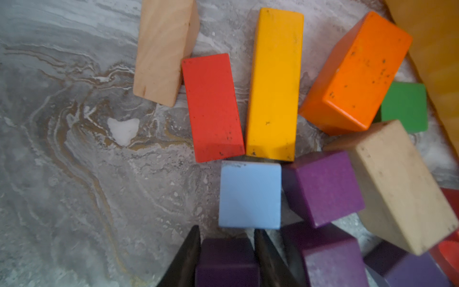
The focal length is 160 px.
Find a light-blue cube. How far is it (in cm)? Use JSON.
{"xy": [249, 195], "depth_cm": 7.9}
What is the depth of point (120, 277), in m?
0.101
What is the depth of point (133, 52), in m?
0.113
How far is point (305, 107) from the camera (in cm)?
10.2
